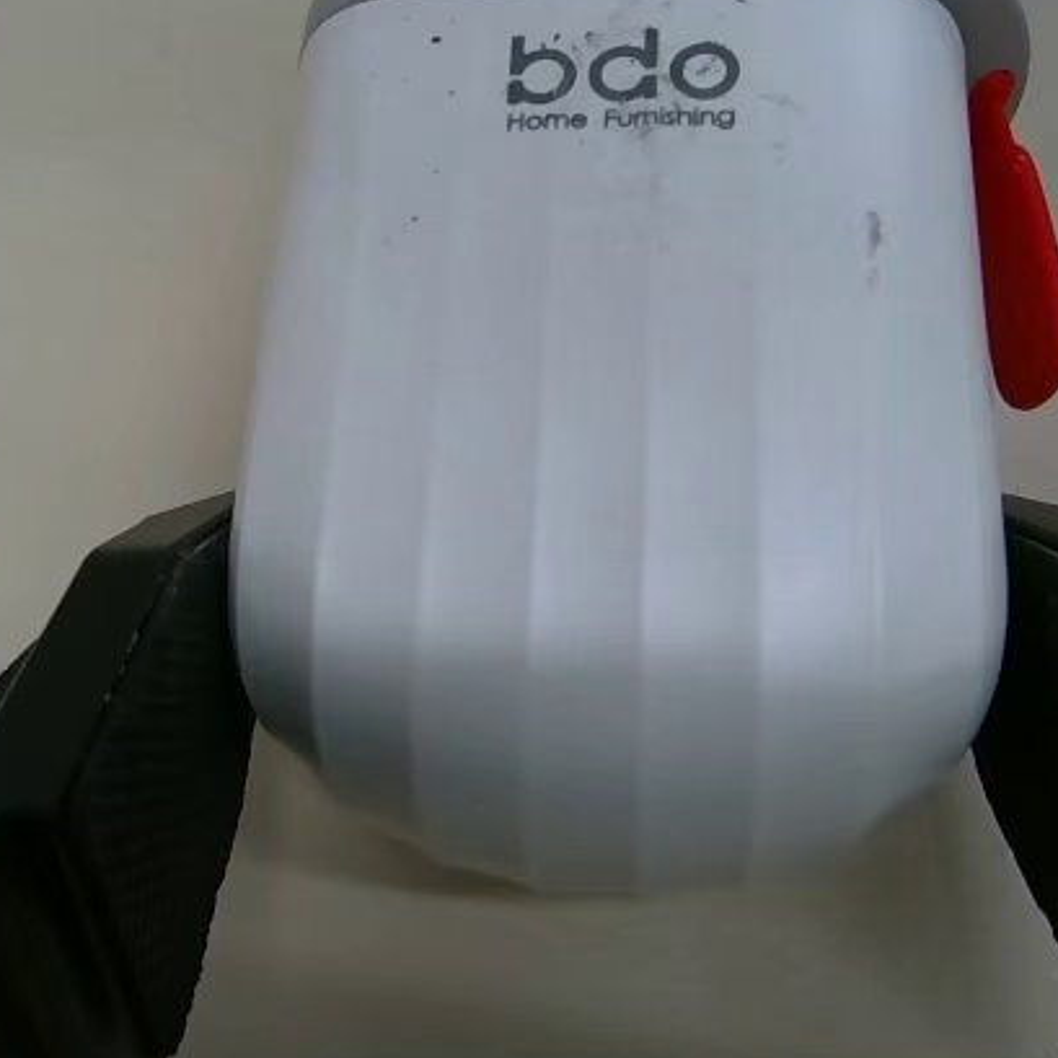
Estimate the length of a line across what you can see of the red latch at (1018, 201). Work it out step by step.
Actual size ≈ 3.1 cm
Edge pixels: (1006, 72), (1039, 404)
Size in the image = sqrt((1039 - 1006)^2 + (404 - 72)^2) = 334 px
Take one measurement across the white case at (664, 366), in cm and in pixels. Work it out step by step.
Actual size ≈ 5.6 cm
Edge pixels: (262, 366), (989, 366)
Size in the image = 989 - 262 = 727 px
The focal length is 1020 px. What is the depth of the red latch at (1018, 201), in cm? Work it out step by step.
Depth = focal length * actual size / size in the image = 1020 * 3.1 / 334 = 9.5 cm
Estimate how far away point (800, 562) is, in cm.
6.5
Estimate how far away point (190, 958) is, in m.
0.072
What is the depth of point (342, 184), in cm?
8.2
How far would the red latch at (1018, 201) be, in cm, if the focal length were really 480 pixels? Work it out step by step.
Depth = focal length * actual size / size in the image = 480 * 3.1 / 334 = 4.5 cm
